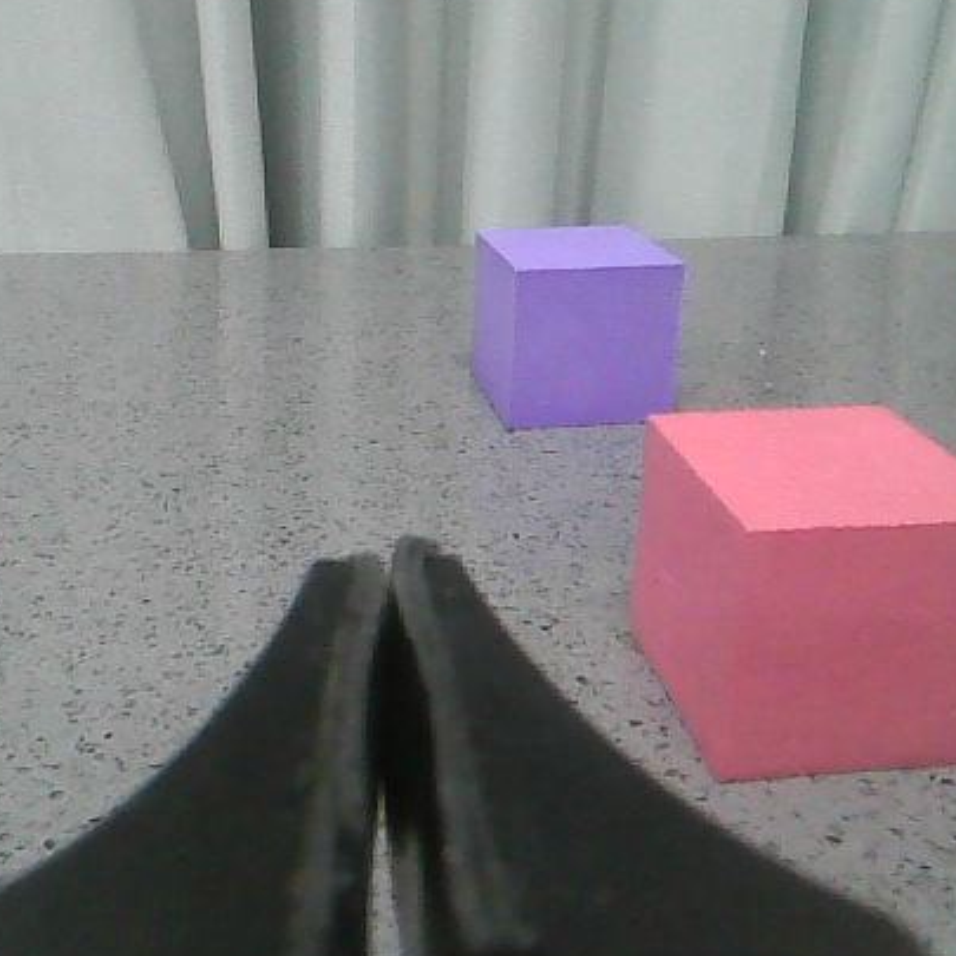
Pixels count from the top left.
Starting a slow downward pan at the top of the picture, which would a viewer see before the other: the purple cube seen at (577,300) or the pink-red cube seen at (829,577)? The purple cube.
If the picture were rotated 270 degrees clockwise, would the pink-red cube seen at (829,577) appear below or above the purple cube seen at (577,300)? Above.
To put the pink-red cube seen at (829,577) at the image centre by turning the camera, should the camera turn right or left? Right.
